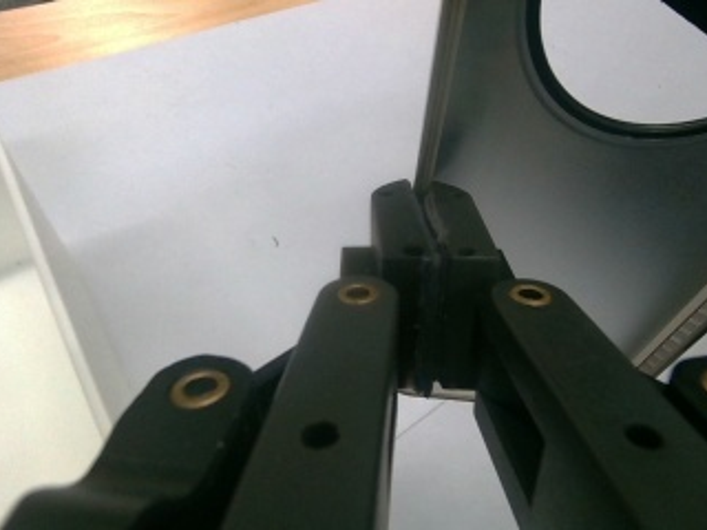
1. Is the spot at (x=204, y=376) in excess of 4cm from the lens?
Yes.
2. Find the distance between the spot at (x=489, y=182) and the camera. (in cm) A rough figure will do. Digits only.
13
3. Please compare the spot at (x=135, y=32) and the spot at (x=144, y=215) and say which is nearer to the camera.
spot at (x=144, y=215)
4. Quick one: the spot at (x=542, y=76) nearer the lens than the spot at (x=197, y=168)?
Yes.
5. Now find how far the spot at (x=542, y=76) is from the spot at (x=197, y=168). (in cm) A rough figure will do. Digits only.
22
6. Find the distance between the spot at (x=425, y=87) and the camera. (in cm) A rough figure will do. Digits only.
35
